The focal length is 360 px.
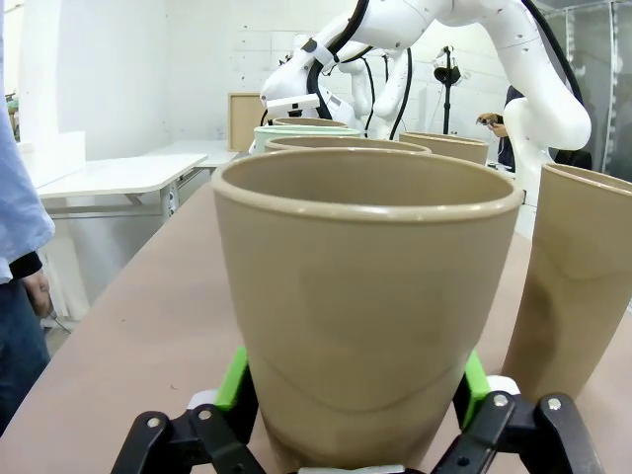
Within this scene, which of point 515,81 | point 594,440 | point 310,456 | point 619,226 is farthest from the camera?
point 515,81

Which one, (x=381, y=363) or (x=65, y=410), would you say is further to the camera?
(x=65, y=410)

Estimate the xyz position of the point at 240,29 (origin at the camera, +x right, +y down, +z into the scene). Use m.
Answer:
(-0.694, -1.937, 2.786)

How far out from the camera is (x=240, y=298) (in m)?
0.07

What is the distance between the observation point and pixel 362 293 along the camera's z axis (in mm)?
61

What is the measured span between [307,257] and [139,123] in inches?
108.72

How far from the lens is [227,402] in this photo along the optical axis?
0.10 meters

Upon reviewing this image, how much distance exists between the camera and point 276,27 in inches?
112.39

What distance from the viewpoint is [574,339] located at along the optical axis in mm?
165

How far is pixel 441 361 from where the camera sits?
0.07 meters

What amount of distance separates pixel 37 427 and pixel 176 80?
10.743 ft

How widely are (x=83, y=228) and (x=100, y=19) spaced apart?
48.34 inches

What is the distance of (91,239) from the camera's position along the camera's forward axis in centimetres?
174.6

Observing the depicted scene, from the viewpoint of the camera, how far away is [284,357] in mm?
74

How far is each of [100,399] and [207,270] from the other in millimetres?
212

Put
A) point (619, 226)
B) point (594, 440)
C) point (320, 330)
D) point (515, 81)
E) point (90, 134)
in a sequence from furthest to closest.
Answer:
1. point (90, 134)
2. point (515, 81)
3. point (594, 440)
4. point (619, 226)
5. point (320, 330)

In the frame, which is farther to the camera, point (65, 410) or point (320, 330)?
point (65, 410)

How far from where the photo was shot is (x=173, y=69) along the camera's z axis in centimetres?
276.7

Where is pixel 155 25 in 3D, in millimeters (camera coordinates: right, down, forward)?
(-1308, -1765, 2308)

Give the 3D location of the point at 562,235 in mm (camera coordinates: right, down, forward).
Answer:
(130, -4, 159)

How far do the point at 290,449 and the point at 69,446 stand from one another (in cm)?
16.9

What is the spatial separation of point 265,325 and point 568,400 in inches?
3.43

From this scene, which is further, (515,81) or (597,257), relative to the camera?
(515,81)
